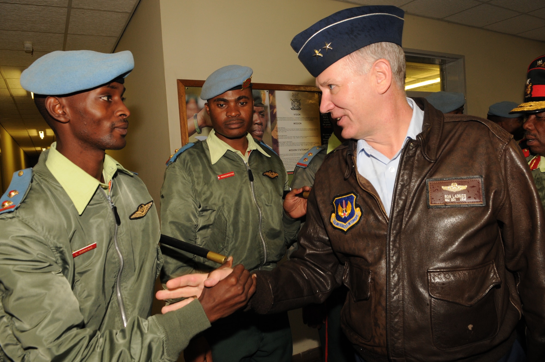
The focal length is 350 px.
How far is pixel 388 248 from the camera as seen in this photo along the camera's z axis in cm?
112

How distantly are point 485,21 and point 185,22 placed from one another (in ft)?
12.9

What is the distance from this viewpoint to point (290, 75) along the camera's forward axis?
10.6ft

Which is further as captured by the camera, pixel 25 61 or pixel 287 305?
pixel 25 61

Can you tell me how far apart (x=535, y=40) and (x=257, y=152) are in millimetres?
5624

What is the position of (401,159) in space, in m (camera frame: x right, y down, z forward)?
(0.44, -0.07, 1.18)

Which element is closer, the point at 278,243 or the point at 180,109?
the point at 278,243

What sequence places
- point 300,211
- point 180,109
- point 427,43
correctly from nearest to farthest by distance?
point 300,211
point 180,109
point 427,43

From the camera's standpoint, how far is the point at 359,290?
1.23 m

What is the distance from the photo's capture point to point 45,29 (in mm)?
3744

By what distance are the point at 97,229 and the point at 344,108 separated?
3.23ft

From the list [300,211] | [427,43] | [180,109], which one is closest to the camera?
[300,211]

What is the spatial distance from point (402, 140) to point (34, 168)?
131cm

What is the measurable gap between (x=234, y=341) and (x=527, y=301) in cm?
133

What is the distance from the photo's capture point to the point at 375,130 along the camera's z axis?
1.29 meters

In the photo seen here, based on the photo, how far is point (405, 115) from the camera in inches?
50.6

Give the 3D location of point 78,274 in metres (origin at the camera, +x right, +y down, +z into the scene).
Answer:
(-0.64, 0.31, 1.15)

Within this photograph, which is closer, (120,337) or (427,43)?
(120,337)

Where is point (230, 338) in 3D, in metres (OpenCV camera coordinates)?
(-0.22, 0.83, 1.84)

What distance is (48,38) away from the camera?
4004 millimetres

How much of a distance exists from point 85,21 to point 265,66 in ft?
6.51

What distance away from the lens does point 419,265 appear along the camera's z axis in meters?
1.10

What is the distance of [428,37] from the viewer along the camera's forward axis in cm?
425
